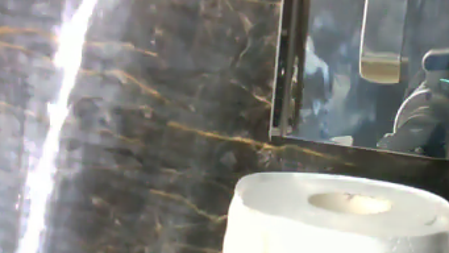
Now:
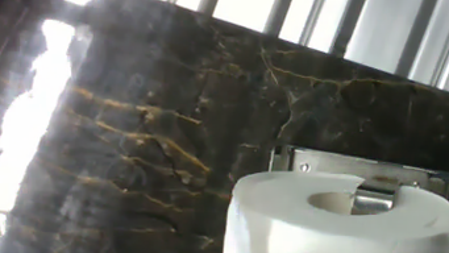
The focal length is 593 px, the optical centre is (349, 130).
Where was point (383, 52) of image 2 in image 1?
out of view
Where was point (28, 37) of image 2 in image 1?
out of view
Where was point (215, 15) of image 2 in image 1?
out of view
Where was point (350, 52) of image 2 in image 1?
out of view
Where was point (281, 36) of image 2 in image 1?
out of view
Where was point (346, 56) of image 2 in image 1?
out of view
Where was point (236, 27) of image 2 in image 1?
out of view
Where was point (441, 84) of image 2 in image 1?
out of view
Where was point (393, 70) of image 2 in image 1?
out of view
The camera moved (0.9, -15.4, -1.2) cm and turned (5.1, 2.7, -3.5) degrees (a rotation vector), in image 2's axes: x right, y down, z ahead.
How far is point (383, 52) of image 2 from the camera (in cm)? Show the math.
Same point in image 1: out of view, so can't triangulate
Estimated depth ~ 34.0 cm
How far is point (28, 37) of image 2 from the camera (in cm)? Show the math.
Same point in image 1: out of view, so can't triangulate
Estimated depth ~ 34.3 cm
